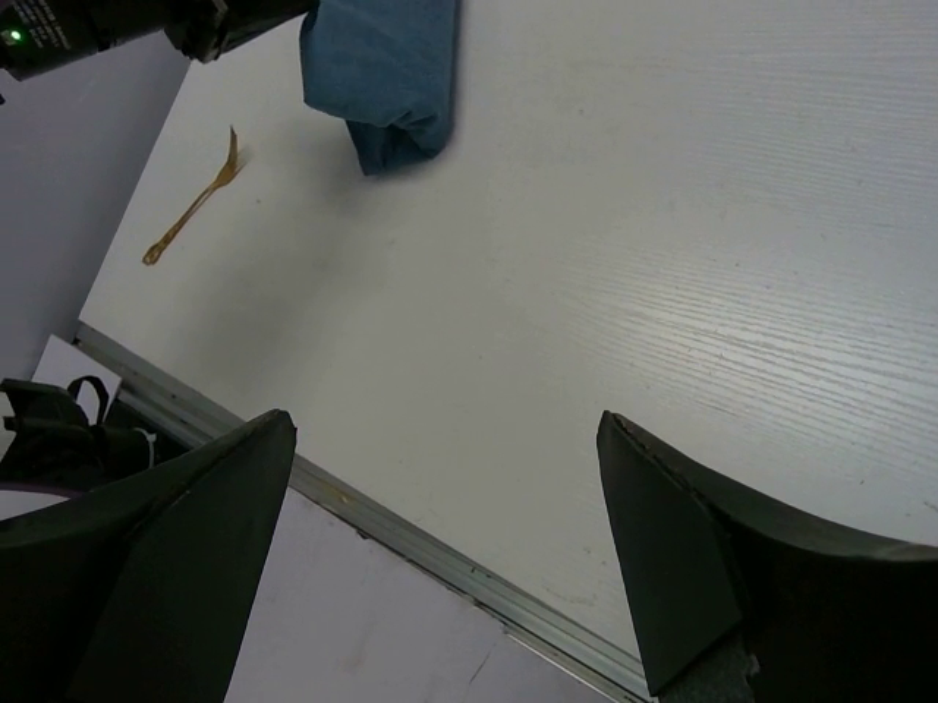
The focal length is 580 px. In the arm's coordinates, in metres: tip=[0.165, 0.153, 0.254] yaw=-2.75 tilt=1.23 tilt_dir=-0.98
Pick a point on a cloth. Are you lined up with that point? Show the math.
Cloth: pixel (375, 57)
Where the gripper would land if lowered vertically: (649, 487)
Offset right in the picture: about -0.161 m
Offset up in the picture: about 0.325 m
Picture right, in the arm's axes = (cos(yaw), sin(yaw)) = (cos(-2.75), sin(-2.75)) = (-0.924, -0.382)
Picture up, in the arm's axes = (-sin(yaw), cos(yaw)) = (0.382, -0.924)
Move = offset right * picture right + offset up * picture up = -0.161 * (-0.924, -0.382) + 0.325 * (0.382, -0.924) = (0.273, -0.239) m
Target = tip + move = (0.165, 0.153) + (0.273, -0.239) = (0.438, -0.086) m
Length of the move = sqrt(0.273^2 + (-0.239)^2) = 0.363 m
Lined up (within 0.02 m)? 0.363 >= 0.02, so no
